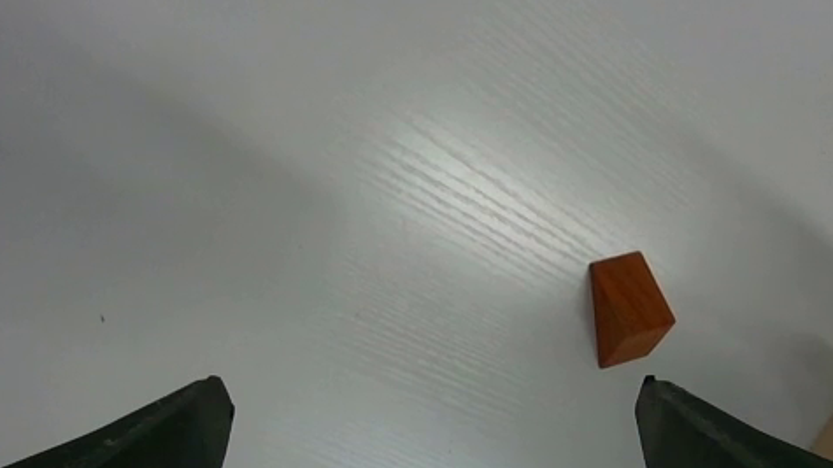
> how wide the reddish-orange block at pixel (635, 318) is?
Just about 36 mm.
